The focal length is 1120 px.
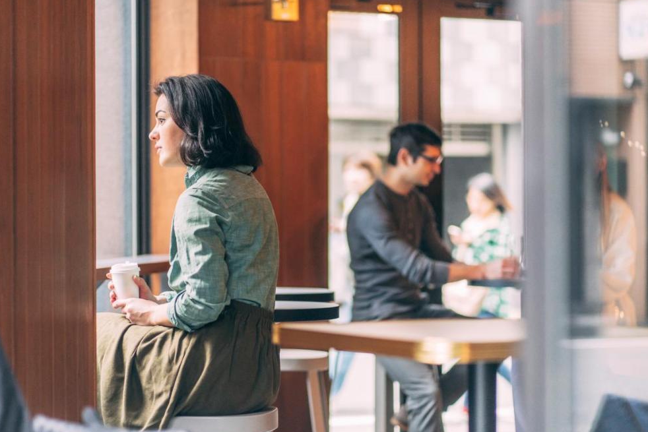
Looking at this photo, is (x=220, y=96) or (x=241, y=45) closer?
(x=220, y=96)

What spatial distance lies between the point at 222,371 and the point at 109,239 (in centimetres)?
208

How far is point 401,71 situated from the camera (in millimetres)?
5475

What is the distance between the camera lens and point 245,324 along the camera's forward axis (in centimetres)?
282

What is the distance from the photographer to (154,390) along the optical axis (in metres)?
2.77

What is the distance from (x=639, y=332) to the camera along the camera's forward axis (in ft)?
6.08

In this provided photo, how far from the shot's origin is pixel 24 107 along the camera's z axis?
2.58m

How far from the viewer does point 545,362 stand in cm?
182

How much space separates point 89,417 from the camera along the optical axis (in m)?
1.34

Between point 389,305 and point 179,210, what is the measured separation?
1.84 meters

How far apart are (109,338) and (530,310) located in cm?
141

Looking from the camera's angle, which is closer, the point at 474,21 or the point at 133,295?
the point at 133,295

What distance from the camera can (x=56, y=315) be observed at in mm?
2782

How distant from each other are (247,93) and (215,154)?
2.10 metres

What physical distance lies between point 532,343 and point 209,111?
1368mm

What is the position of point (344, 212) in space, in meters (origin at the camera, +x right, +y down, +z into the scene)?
(0.11, -0.02, 5.91)

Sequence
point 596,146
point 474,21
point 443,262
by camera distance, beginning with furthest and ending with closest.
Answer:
point 474,21
point 443,262
point 596,146

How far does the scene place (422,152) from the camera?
14.7 feet

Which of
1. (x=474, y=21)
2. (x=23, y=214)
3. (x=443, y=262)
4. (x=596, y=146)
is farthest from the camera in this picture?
(x=474, y=21)

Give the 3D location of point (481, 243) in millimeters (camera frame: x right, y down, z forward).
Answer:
(823, 145, 5896)

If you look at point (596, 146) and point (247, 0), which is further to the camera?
point (247, 0)

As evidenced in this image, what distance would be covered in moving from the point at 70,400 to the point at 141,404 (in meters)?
0.23

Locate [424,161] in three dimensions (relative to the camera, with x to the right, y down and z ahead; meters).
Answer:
(0.40, -0.22, 4.48)
